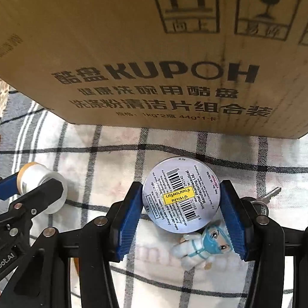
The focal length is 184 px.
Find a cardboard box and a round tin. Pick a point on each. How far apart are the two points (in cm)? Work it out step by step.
Cardboard box: at (177, 37), depth ~ 5.2 cm
Round tin: at (181, 195), depth ~ 10.1 cm
Offset across the image ~ 6.4 cm
Depth offset = 10.1 - 5.2 = 4.9 cm
Distance = sqrt(offset across the image**2 + depth offset**2) = sqrt(6.4**2 + 4.9**2) = 8.1 cm
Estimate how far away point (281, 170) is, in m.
0.13
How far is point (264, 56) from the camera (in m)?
0.05
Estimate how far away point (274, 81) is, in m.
0.07
